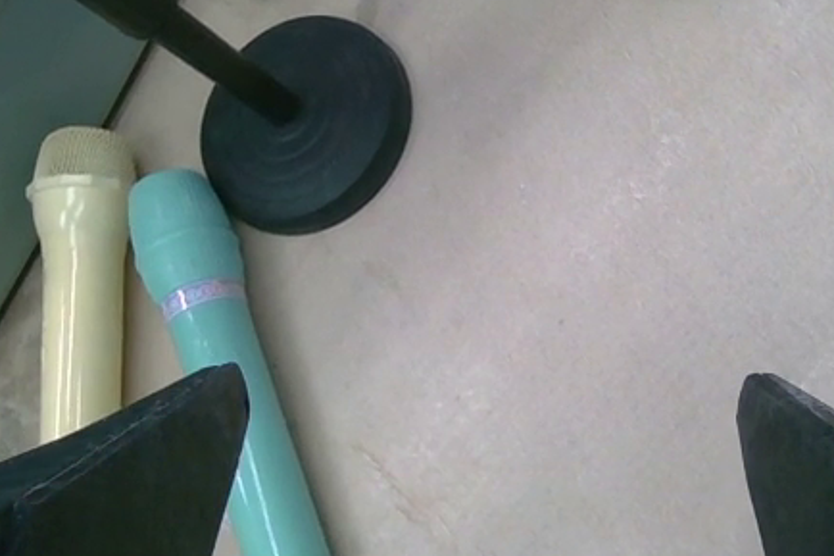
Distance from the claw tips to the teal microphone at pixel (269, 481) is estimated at 22.0 centimetres.
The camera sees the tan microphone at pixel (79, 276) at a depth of 38.5 centimetres.
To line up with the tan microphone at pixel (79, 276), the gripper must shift left.
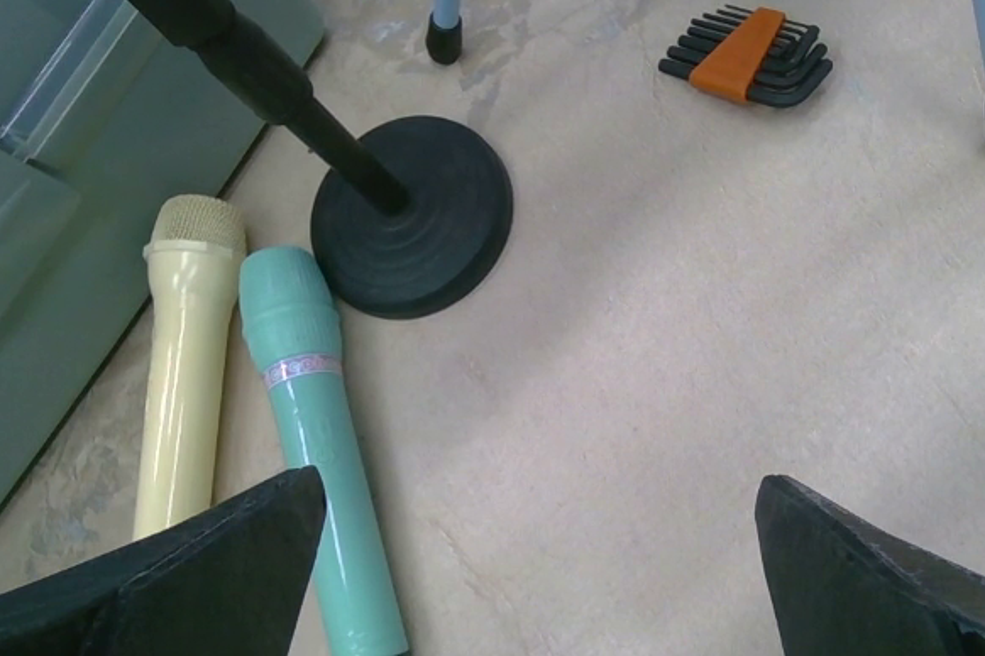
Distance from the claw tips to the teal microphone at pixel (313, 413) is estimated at 21.6 centimetres.
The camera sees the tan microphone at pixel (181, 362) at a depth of 35.9 centimetres.
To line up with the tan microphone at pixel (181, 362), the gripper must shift left.
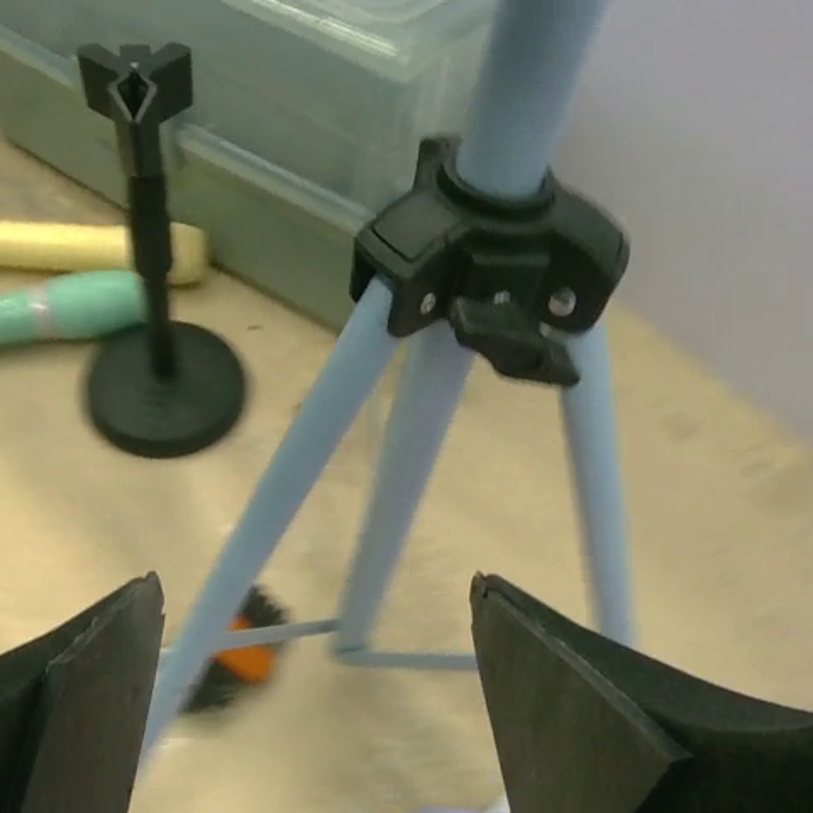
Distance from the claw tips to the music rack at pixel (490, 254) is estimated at 8.0 centimetres.
